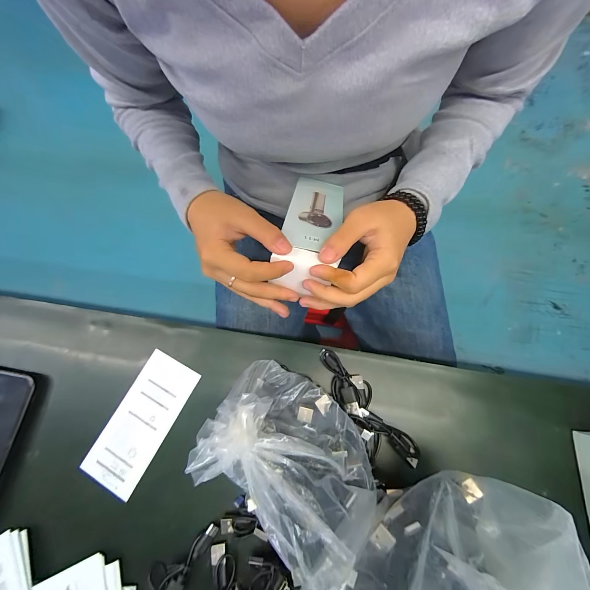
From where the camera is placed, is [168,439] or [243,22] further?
[168,439]

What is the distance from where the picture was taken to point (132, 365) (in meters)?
0.27

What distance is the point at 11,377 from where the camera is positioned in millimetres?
264

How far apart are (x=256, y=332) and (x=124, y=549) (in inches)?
10.25

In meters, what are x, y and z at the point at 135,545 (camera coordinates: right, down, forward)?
(-0.134, 0.210, 0.231)

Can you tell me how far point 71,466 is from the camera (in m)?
0.25

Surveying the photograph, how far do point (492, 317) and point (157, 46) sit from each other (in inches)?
46.03

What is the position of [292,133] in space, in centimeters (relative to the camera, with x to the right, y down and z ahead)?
(-0.2, -14.1, 23.9)

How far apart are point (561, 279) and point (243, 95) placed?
4.228ft

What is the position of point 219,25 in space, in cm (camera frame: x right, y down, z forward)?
(-5.0, -17.8, 18.1)

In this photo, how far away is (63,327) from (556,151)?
64.75 inches

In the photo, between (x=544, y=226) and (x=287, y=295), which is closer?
(x=287, y=295)

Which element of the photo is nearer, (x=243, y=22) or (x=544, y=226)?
(x=243, y=22)

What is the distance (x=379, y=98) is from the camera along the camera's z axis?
0.21 metres

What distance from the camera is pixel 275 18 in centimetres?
17.3

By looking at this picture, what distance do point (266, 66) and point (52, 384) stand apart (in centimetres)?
34.0

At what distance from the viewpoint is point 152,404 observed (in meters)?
0.26

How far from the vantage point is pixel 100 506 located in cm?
24.1

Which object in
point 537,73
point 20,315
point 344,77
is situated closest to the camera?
point 344,77

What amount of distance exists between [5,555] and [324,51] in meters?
0.46

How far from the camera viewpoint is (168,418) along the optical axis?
10.07 inches

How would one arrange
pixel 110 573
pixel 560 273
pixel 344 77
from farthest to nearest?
pixel 560 273
pixel 110 573
pixel 344 77

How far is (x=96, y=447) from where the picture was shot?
9.93 inches
